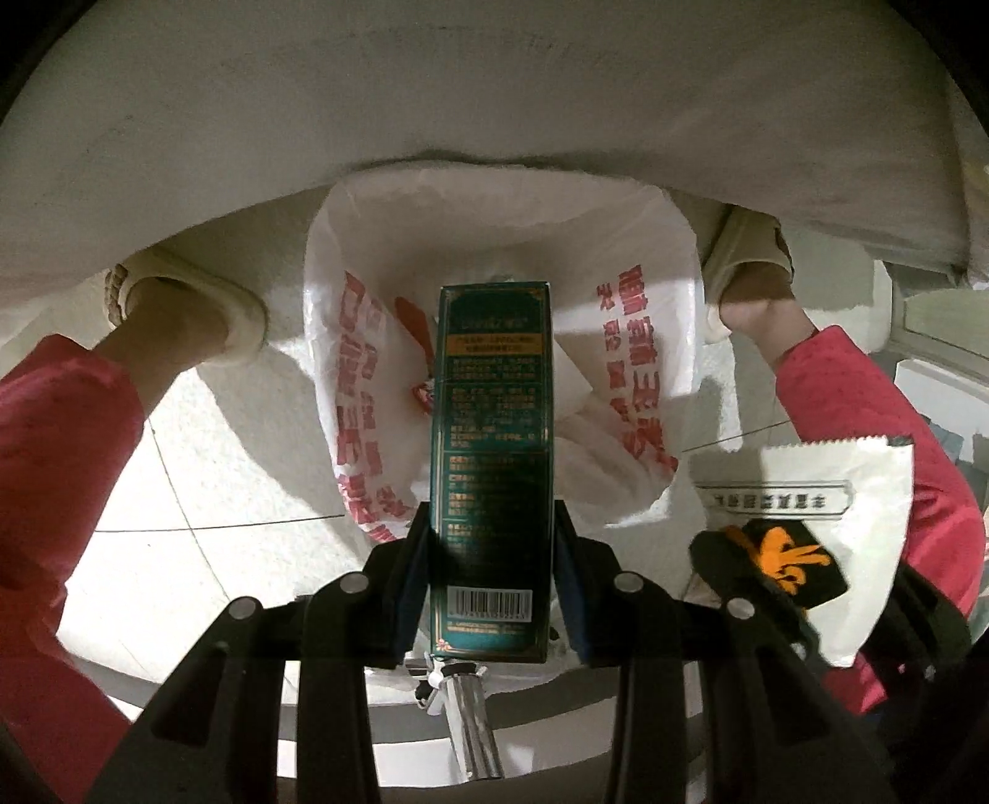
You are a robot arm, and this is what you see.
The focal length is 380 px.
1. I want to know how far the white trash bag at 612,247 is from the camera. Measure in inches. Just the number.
9.7
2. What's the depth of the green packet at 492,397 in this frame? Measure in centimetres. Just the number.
10.6
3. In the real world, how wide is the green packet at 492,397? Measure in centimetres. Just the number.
3.3
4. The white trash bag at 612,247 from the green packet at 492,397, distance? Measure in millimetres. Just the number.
202
